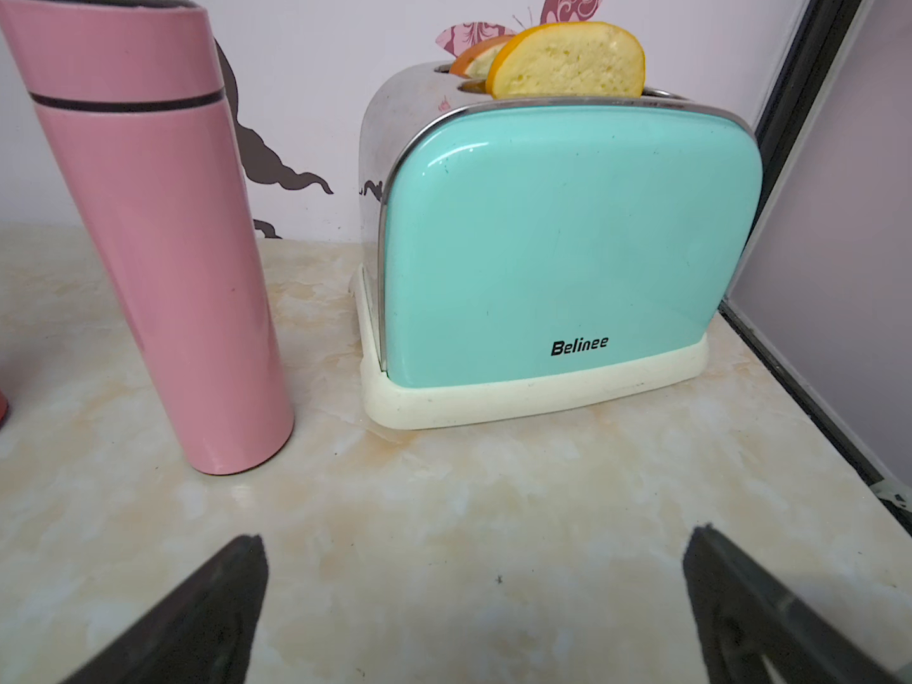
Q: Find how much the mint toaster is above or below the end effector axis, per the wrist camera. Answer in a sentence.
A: Offset is 3 cm up.
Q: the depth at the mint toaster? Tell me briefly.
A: Somewhere near 23 cm.
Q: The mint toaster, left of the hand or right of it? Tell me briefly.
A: Should be right.
